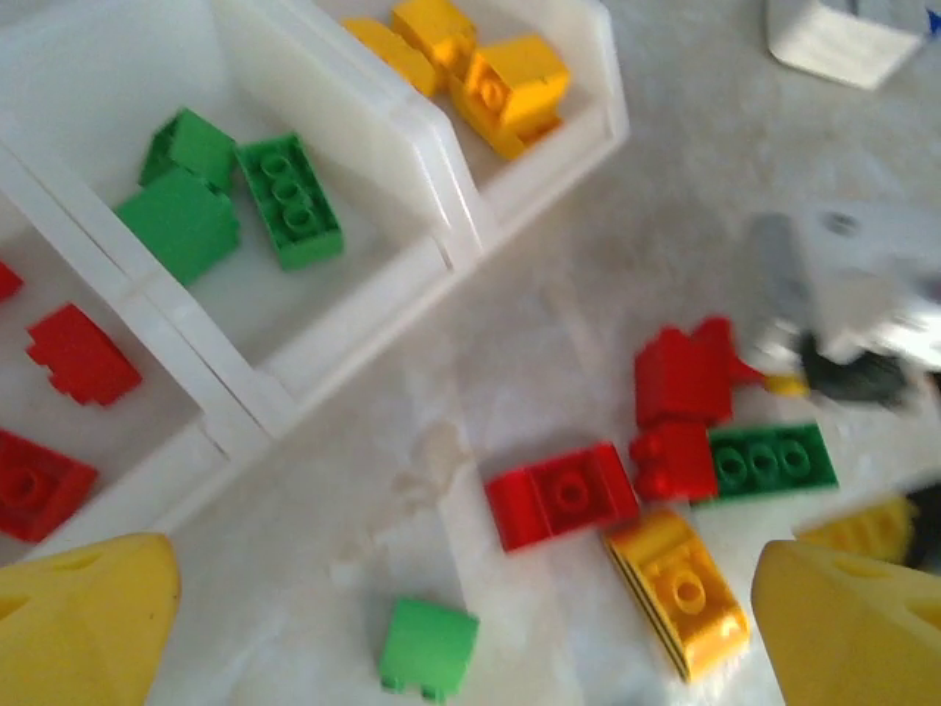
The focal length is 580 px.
[request] Is the target, the tray seen at column 440, row 243, left or right of where the fingers are?
[reply] left
[request] Project the fingertip-to-green brick seen at column 428, row 643 vector onto the approach axis: how long is it in metres?
[reply] about 0.071 metres
[request] remaining end effector advance to the tray seen at column 440, row 243 in metres?
[reply] about 0.179 metres
[request] Left or right: which way must the jaws travel to line up with the green brick seen at column 428, row 643?
[reply] left
[request] How much higher or lower than the tool line is the green brick seen at column 428, row 643, as seen by the wrist camera in metres?
[reply] 0.111 metres down
